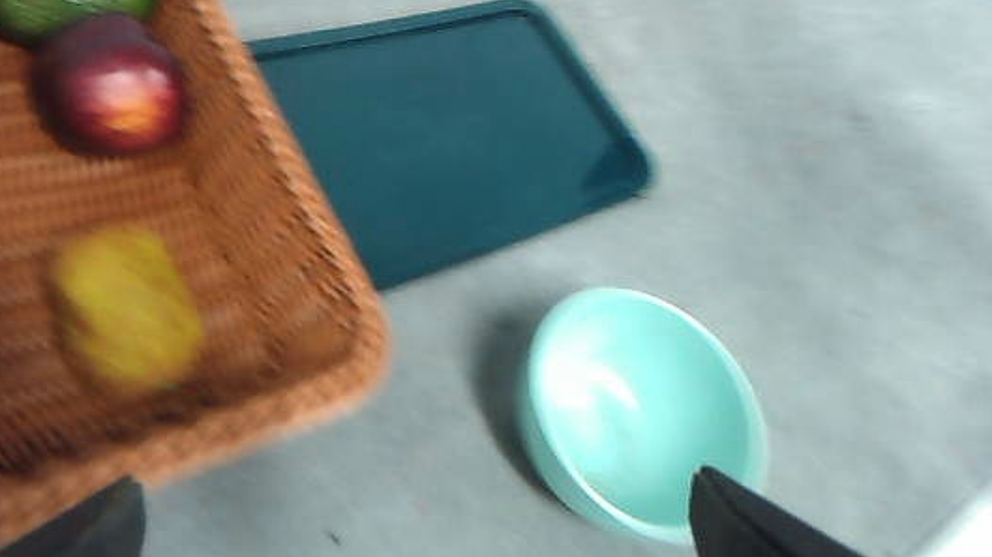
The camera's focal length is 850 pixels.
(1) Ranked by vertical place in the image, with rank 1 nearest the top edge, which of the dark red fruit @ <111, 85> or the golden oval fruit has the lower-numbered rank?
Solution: the dark red fruit
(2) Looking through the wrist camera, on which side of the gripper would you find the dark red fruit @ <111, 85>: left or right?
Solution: left
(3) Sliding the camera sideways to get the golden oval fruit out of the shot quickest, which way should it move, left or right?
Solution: right
